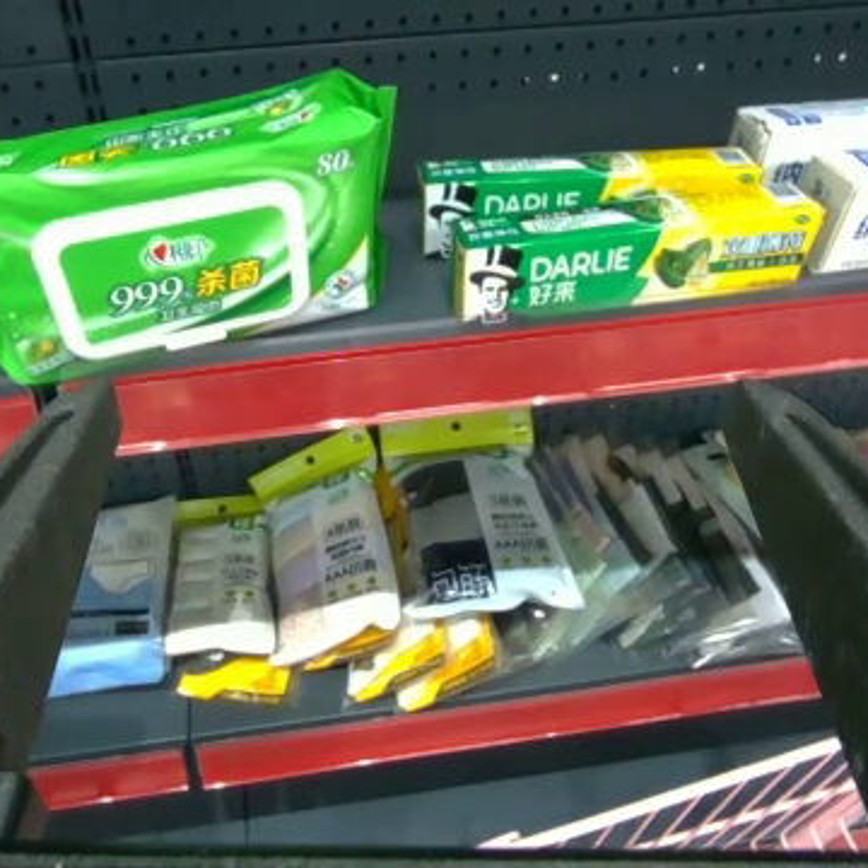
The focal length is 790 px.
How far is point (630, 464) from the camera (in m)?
0.94
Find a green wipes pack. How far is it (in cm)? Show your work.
Position in the image: (157, 230)
Edge pixels: (133, 119), (175, 349)
Span in pixels = √((175 - 133)² + (349 - 119)²) = 234 px
True span ≈ 10.7 cm
Depth = focal length · true span / span in pixels = 790 · 10.7 / 234 = 36.1 cm
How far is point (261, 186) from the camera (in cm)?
34.8
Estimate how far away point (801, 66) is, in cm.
65.7
